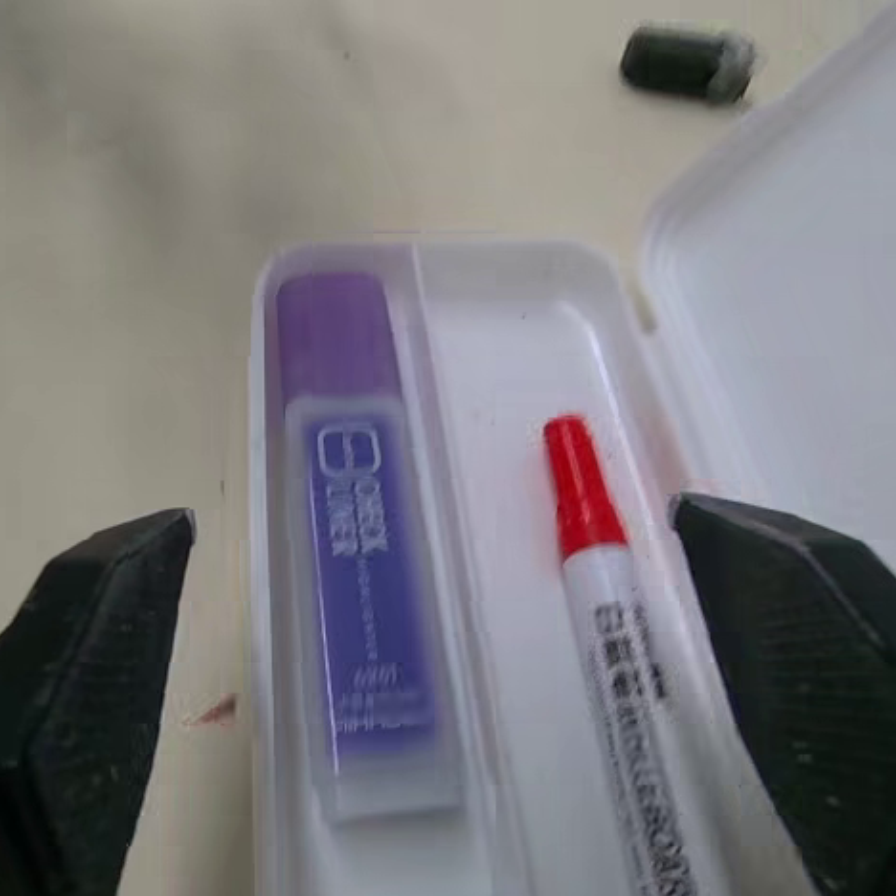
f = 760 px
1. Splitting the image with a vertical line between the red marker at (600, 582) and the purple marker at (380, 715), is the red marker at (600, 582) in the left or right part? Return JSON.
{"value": "right"}
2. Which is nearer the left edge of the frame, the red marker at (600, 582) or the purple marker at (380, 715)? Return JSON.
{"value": "the purple marker"}
